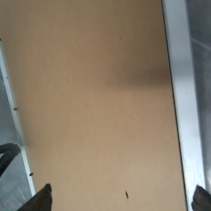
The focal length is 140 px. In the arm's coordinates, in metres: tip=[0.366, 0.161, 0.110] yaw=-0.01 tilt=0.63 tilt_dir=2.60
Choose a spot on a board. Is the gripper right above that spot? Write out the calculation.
Board: at (95, 99)
Spot straight below the gripper: (157, 149)
Offset right in the picture ≈ -0.083 m
Offset up in the picture ≈ 0.049 m
Picture right, in the arm's axes = (cos(yaw), sin(yaw)) = (cos(-0.01), sin(-0.01)) = (1.000, -0.010)
Picture up, in the arm's axes = (-sin(yaw), cos(yaw)) = (0.010, 1.000)
Move = offset right × picture right + offset up × picture up = -0.083 × (1.000, -0.010) + 0.049 × (0.010, 1.000) = (-0.083, 0.050) m
Target = tip + move = (0.366, 0.161) + (-0.083, 0.050) = (0.283, 0.211) m
Length of the move = √((-0.083)² + 0.050²) = 0.097 m
Lined up (within 0.02 m)? 0.097 ≥ 0.02, so no
